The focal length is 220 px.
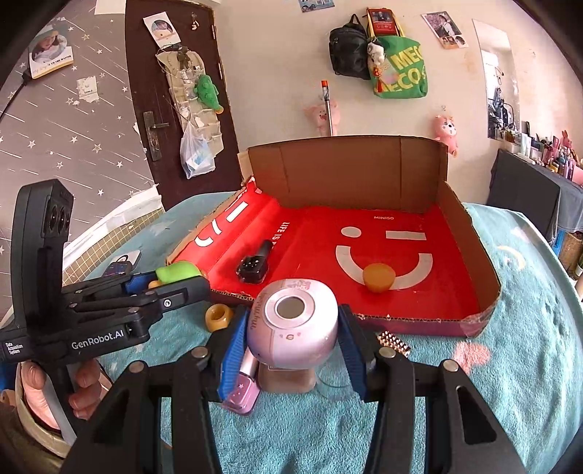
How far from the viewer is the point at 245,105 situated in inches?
50.05

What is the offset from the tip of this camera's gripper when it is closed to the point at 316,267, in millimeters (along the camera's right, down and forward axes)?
(29, -18, 155)

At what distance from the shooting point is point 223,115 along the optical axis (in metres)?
1.251

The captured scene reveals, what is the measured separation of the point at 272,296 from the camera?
0.366 ft

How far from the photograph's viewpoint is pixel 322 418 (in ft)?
0.459

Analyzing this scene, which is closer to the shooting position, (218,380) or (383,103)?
(218,380)

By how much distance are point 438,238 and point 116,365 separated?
47.4cm

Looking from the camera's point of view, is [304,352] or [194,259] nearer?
[304,352]

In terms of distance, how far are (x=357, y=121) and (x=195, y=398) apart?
4.689 ft

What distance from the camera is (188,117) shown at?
3.119 feet

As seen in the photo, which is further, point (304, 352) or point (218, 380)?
point (304, 352)

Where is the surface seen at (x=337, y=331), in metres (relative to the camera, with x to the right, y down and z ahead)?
(0.022, 0.038, 0.102)

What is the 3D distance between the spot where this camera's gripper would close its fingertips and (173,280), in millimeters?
94

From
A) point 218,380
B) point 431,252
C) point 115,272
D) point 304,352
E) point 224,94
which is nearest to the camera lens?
point 218,380

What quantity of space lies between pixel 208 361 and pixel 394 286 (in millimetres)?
220

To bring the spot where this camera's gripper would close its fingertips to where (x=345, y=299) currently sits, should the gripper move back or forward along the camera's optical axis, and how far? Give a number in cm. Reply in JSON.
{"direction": "forward", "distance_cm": 10.6}

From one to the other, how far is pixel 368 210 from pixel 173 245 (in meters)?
0.392

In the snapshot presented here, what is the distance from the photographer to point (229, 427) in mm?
138

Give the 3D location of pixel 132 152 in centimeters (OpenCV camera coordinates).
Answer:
(-65.8, -41.5, 67.2)

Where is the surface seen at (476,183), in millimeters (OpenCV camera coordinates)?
(1230, -463, 1058)

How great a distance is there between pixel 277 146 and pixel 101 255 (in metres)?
0.752

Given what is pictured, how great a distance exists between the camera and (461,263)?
0.682 ft

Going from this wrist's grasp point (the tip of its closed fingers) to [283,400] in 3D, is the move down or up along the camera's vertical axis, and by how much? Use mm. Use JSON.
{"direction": "down", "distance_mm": 86}

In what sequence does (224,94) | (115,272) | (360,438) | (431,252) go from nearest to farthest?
1. (360,438)
2. (431,252)
3. (115,272)
4. (224,94)

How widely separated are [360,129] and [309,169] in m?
1.053

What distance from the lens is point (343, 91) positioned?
1.043m

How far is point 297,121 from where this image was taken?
125.2 cm
